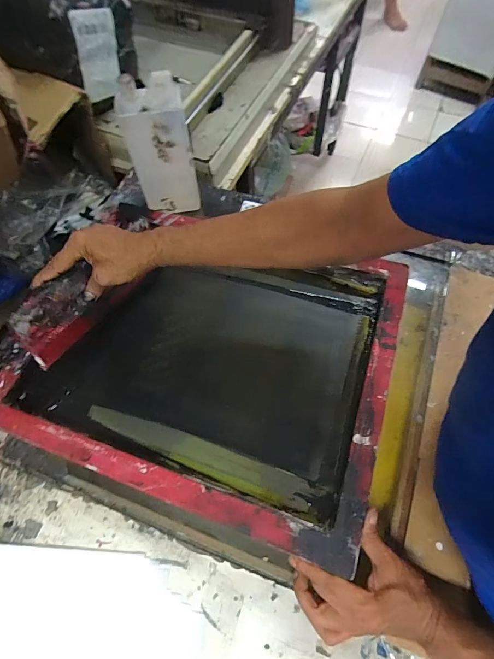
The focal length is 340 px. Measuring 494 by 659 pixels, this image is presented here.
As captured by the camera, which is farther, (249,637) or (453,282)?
(453,282)

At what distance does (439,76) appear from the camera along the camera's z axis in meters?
1.92

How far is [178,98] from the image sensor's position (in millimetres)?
504

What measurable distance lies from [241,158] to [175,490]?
71.6 cm

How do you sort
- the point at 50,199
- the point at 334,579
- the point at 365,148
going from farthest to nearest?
the point at 365,148 > the point at 50,199 > the point at 334,579

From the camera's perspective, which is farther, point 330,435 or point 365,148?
point 365,148

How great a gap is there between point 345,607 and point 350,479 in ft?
0.39

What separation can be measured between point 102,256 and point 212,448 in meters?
0.27

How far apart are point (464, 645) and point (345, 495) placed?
158 mm

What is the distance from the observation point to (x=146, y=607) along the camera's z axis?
1.300 ft

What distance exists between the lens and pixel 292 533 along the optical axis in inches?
14.46

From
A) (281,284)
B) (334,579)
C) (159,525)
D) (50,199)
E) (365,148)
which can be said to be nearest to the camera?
(334,579)

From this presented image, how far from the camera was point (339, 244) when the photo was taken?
363 mm

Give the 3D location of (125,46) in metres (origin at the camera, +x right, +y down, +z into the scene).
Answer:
(-0.252, -0.587, 0.706)

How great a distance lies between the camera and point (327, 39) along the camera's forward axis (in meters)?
1.05

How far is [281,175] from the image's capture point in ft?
5.04

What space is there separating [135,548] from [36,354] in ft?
0.87

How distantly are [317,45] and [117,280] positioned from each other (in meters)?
1.04

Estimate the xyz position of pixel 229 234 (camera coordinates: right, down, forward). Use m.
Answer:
(-0.020, -0.107, 0.385)

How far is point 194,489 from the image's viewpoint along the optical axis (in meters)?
0.39

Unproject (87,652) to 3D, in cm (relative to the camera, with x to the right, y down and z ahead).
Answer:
(-17.8, 36.1, 38.0)

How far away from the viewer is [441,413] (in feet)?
1.56

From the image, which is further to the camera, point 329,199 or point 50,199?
point 50,199
